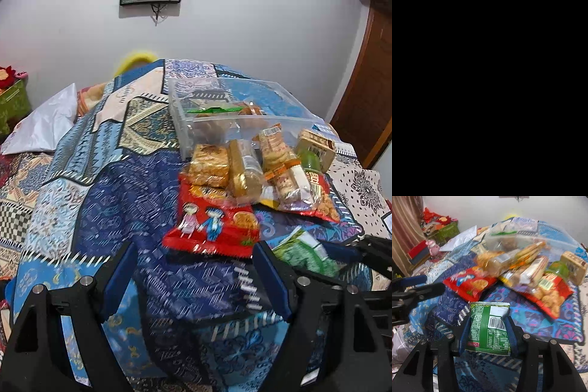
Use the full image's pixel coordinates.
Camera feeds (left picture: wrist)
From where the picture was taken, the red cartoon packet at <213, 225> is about 16.2 cm away.
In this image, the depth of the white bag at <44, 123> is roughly 52.5 cm.
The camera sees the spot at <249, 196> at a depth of 18.4 cm.
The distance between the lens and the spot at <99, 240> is 19.4 cm.
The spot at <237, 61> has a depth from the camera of 116.0 cm.
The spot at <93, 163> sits 28.7 cm from the camera.
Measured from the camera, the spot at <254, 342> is 11.5 cm away.
